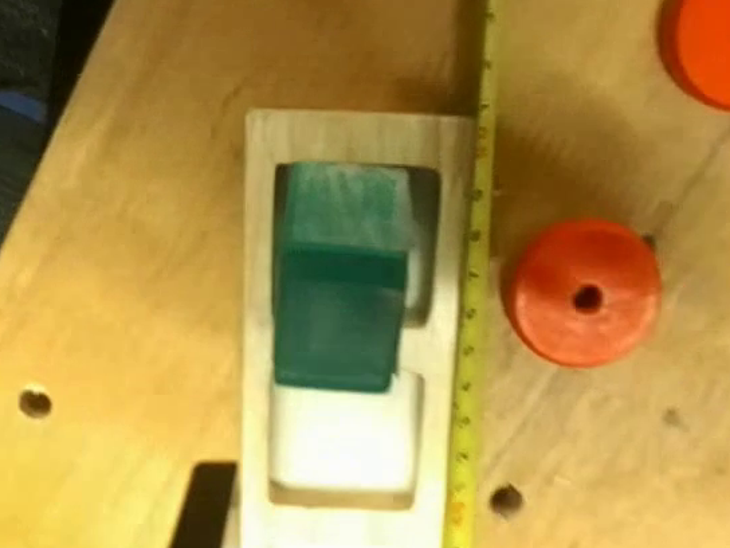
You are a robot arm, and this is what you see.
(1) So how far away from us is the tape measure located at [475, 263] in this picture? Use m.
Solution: 0.245 meters
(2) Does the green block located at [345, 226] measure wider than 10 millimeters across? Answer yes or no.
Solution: Yes
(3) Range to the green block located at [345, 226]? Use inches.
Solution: 8.4 inches
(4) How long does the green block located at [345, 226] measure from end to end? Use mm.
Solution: 51 millimeters
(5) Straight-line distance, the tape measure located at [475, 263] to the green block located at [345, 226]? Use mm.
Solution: 46 millimeters
